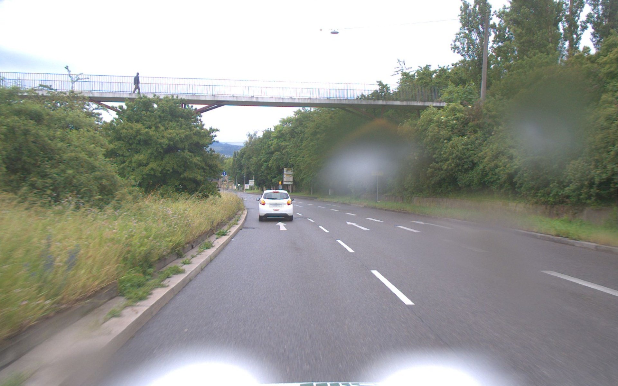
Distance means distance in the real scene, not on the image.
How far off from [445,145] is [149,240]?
2173 cm

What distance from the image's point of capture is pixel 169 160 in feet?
68.8

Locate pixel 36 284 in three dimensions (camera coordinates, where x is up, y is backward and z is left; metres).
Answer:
(-0.84, -4.84, 2.59)

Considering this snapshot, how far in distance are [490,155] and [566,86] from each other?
174 inches

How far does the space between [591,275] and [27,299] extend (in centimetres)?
920

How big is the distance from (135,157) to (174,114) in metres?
2.57

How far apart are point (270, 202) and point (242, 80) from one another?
59.4 feet

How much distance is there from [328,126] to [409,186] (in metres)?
31.5

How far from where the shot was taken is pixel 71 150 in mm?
11641

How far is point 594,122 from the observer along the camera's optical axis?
16872mm

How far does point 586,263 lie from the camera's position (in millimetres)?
11085

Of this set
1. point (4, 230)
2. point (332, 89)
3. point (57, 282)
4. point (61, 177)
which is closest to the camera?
point (57, 282)

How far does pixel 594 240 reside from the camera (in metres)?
14.1

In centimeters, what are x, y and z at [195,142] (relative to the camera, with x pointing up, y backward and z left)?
(190, -2197, 500)

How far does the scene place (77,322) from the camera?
17.3 ft

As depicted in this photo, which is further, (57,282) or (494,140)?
(494,140)

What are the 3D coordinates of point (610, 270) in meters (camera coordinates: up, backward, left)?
(-1.50, -10.15, -5.78)

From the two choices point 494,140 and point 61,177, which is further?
point 494,140

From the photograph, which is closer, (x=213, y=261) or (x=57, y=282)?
(x=57, y=282)

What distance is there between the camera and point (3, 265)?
501cm

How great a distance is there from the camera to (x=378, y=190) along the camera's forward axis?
43.6 metres

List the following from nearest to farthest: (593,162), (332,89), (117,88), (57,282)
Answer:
(57,282) → (593,162) → (117,88) → (332,89)

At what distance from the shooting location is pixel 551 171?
19854 mm
